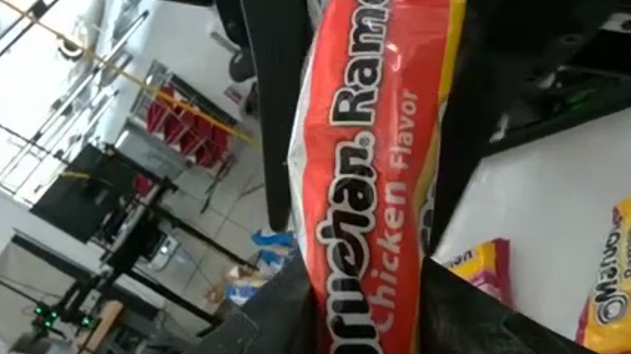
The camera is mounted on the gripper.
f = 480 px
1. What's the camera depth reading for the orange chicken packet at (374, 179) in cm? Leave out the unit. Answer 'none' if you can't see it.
8.4
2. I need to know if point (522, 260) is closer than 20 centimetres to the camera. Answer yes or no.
no
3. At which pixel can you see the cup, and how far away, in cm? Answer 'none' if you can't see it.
none
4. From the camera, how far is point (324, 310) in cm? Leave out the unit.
8.1
